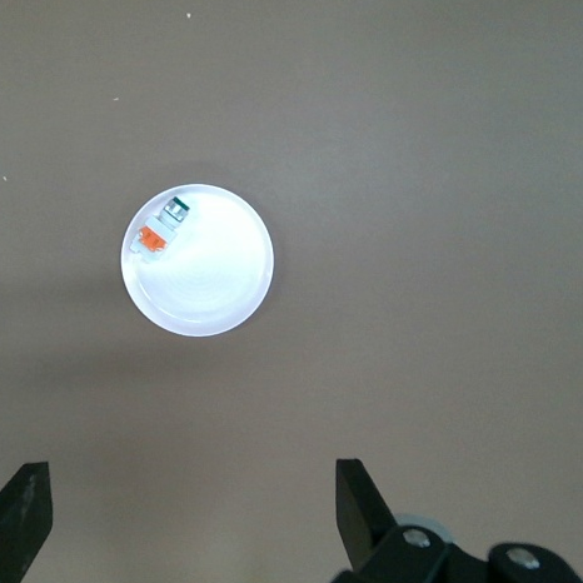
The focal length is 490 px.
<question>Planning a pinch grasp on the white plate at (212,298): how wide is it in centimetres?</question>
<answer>18.5 cm</answer>
